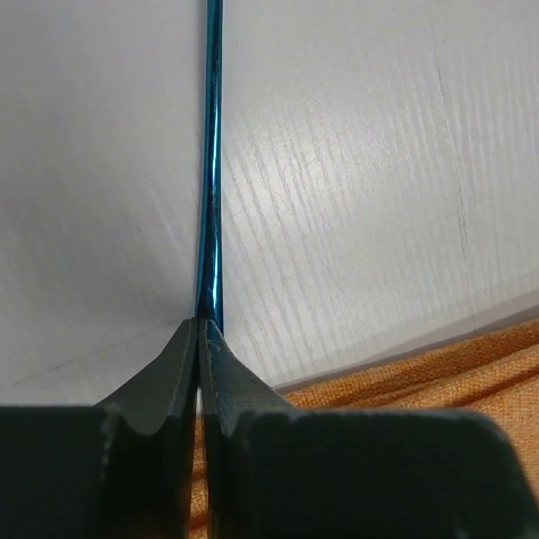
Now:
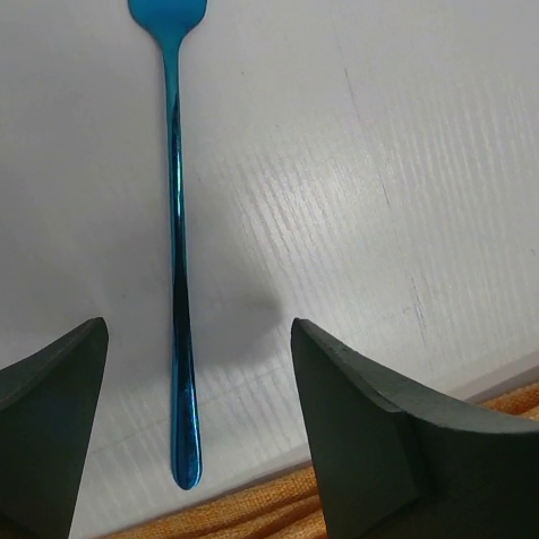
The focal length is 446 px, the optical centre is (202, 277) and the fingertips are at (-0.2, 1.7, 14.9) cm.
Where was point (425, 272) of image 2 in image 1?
[473, 174]
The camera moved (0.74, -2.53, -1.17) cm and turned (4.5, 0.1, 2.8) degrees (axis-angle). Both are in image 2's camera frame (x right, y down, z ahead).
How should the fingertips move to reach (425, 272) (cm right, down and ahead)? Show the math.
In image 1: (473, 174)
Lens distortion: small
Corrected for the turn = (473, 174) rotated by (-4.5, -0.1, -2.8) degrees = (463, 198)
Parallax in y = 198 - 272 = -74 px
Pixels from centre = 198 - 277 = -79 px
Depth = (focal length * move down - pixels from centre * move ahead) / parallax = (446 * (-2.53) - (-79) * (-1.17)) / (-74) = (-1128.38 - 92.43) / (-74) = -1220.81 / (-74) = 16.5 cm
Right of the camera = (x - centre x) * depth / focal length = (425 - 202) * 16.5 / 446 = 8.2 cm
Down from the camera = (y - centre y) * depth / focal length = (272 - 277) * 16.5 / 446 = -0.2 cm
From the fingertips = (right, down, depth) - fingertips = (8.2, -0.2, 16.5) - (-0.2, 1.7, 14.9) = (8.4, -1.9, 1.6) cm
Between the fingers? no
